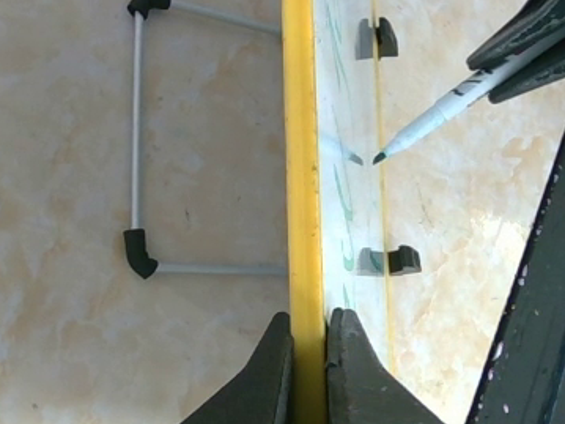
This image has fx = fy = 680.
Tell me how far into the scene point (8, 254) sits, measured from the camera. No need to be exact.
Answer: 322 mm
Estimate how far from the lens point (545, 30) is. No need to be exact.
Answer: 249 mm
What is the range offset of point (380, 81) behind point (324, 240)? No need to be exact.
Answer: 325 mm
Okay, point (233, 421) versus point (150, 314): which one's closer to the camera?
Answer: point (233, 421)
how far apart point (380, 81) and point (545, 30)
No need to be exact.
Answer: 218 mm
